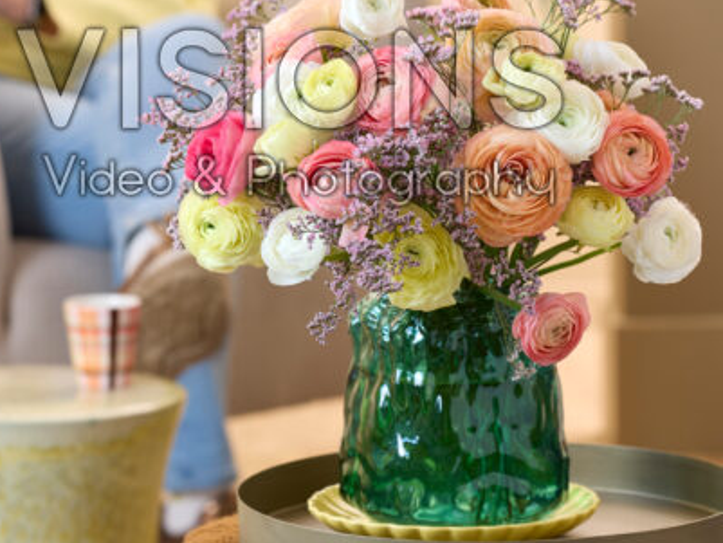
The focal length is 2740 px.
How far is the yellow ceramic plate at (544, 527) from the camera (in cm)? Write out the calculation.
Edges: (307, 513), (594, 513)
True span: about 19.5 cm
Span in pixels = 594 - 307 = 287 px
Depth = focal length * true span / span in pixels = 2740 * 19.5 / 287 = 186.2 cm
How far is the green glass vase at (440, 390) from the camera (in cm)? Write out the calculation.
Edges: (465, 284), (465, 526)
True span: about 16.4 cm
Span in pixels = 526 - 284 = 242 px
Depth = focal length * true span / span in pixels = 2740 * 16.4 / 242 = 185.7 cm
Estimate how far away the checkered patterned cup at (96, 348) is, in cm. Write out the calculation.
Edges: (100, 293), (101, 391)
True span: about 9.3 cm
Span in pixels = sqrt((101 - 100)^2 + (391 - 293)^2) = 98 px
Depth = focal length * true span / span in pixels = 2740 * 9.3 / 98 = 260.0 cm
